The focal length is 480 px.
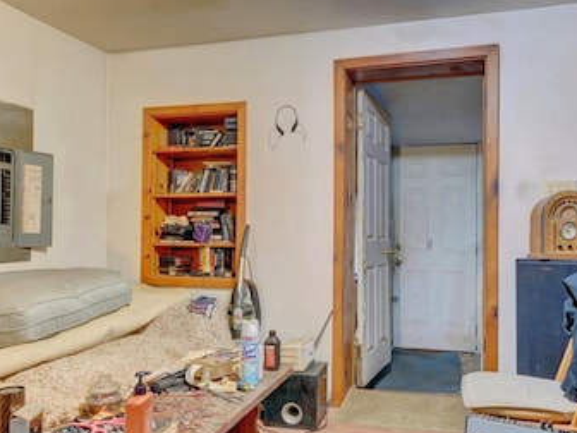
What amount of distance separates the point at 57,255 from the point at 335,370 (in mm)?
1944

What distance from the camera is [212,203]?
3.57 metres

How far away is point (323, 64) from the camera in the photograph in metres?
3.12

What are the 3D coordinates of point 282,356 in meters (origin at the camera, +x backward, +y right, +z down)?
(-2.69, -0.02, 0.79)

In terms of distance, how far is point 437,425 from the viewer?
268 centimetres

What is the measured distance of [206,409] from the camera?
1723mm

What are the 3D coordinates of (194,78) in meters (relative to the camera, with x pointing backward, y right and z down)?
(-3.45, -0.64, -0.96)

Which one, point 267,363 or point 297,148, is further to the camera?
point 297,148

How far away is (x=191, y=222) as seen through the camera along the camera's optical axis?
3.51 metres

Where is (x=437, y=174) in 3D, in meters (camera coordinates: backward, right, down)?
(-4.71, 1.49, -0.42)

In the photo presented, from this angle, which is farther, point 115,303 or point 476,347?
point 476,347

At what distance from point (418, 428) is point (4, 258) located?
8.38ft

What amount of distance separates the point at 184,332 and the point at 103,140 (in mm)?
1671

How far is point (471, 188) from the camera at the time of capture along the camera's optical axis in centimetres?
458

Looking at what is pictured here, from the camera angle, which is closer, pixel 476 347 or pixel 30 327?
pixel 30 327

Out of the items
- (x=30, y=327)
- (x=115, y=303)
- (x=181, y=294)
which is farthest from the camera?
(x=181, y=294)

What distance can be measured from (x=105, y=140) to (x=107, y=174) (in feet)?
0.82

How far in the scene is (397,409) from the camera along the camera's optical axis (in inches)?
116

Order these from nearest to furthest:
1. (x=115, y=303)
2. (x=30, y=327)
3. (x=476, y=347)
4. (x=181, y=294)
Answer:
(x=30, y=327) → (x=115, y=303) → (x=181, y=294) → (x=476, y=347)

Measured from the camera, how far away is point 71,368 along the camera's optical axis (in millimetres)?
1948

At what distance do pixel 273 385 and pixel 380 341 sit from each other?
187 centimetres

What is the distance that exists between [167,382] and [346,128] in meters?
1.90

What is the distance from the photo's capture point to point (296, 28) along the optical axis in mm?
3090
